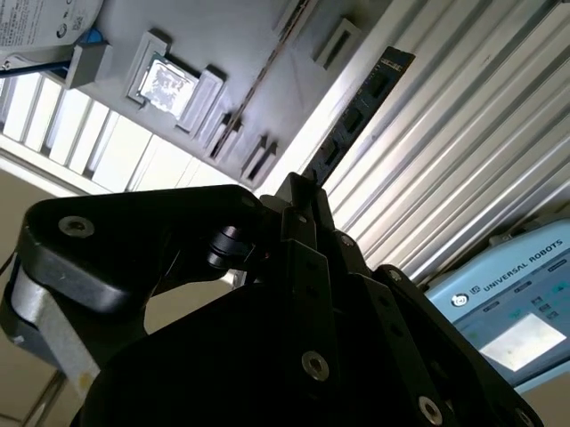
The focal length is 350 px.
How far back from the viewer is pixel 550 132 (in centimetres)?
30.5

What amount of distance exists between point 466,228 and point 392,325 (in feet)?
1.034

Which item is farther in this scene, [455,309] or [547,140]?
[455,309]

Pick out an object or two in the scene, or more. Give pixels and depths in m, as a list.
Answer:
- ram (355, 112): 0.146 m

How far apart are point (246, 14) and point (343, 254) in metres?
0.218

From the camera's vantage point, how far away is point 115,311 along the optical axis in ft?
0.228

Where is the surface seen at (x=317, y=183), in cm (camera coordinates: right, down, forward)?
(1.5, -1.3, 15.5)

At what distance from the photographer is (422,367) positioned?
7.3 centimetres

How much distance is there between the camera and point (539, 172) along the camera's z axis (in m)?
0.324

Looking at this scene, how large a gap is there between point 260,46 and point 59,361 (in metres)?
0.252

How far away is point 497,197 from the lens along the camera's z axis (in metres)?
0.337

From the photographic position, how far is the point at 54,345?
0.070m

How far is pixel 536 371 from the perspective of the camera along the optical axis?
42.1cm

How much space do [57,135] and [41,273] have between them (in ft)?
0.965

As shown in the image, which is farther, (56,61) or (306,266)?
(56,61)

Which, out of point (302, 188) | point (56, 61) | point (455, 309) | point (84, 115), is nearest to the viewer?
point (302, 188)

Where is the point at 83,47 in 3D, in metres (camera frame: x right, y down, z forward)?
(-0.135, -0.112, 0.235)

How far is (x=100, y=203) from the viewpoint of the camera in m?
0.081
